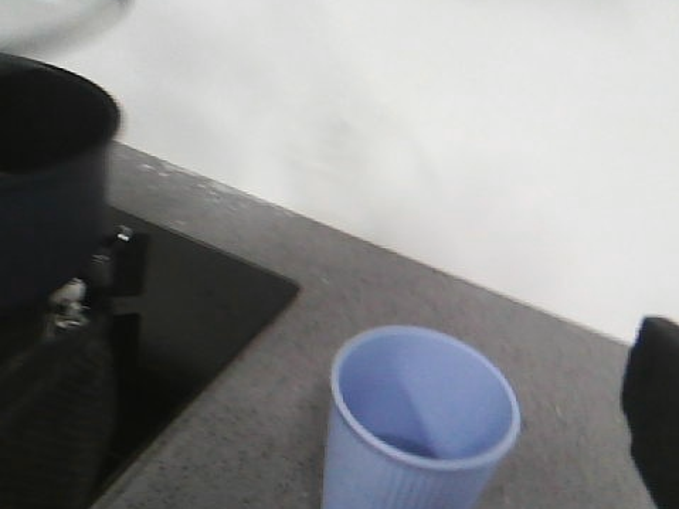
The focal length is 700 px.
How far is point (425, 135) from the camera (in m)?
0.543
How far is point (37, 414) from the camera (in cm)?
8.6
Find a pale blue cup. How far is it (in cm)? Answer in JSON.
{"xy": [423, 413], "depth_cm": 33.7}
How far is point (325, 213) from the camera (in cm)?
60.8
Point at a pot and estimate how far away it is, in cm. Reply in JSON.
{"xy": [16, 129], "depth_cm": 39.5}
